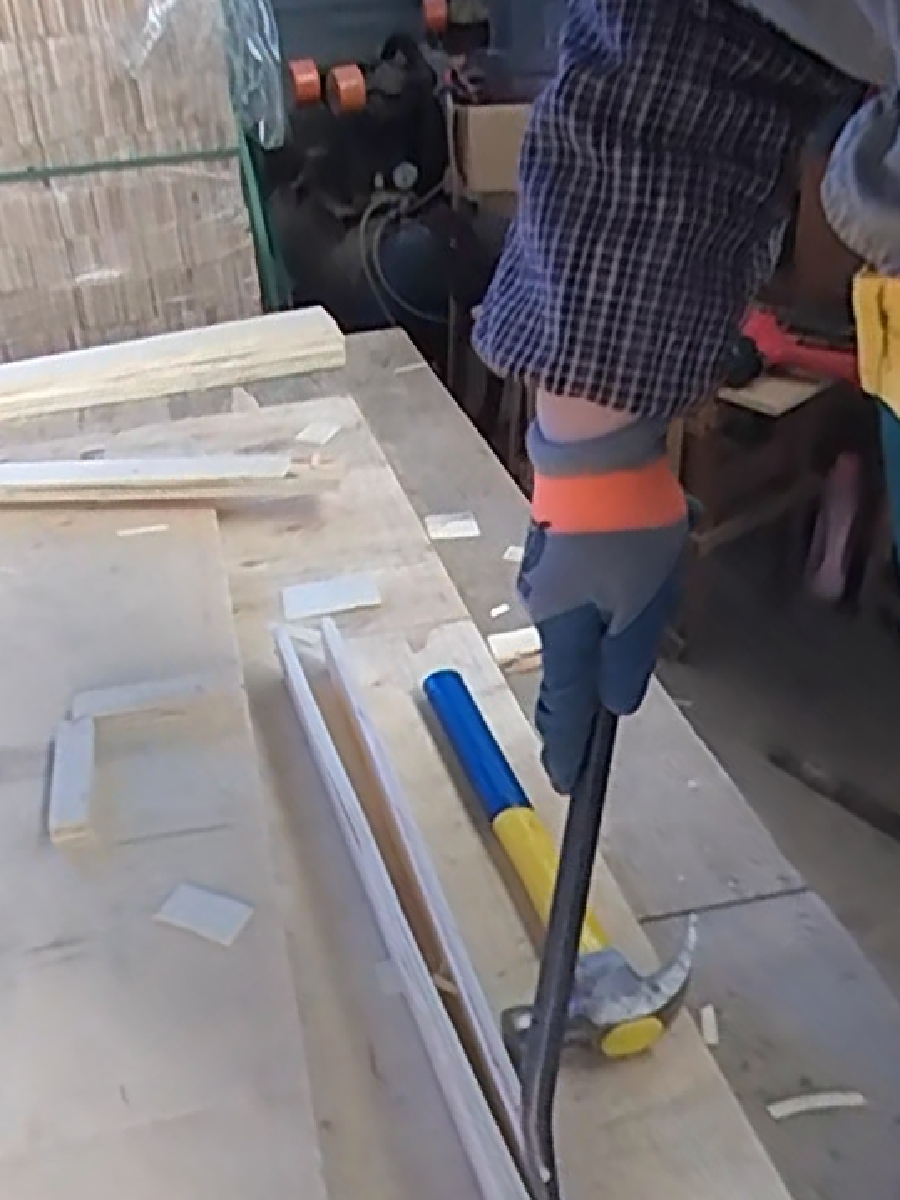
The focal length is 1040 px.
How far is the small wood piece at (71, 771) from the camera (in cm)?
71.6
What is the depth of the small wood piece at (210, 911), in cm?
61.8
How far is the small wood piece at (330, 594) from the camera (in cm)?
98.0
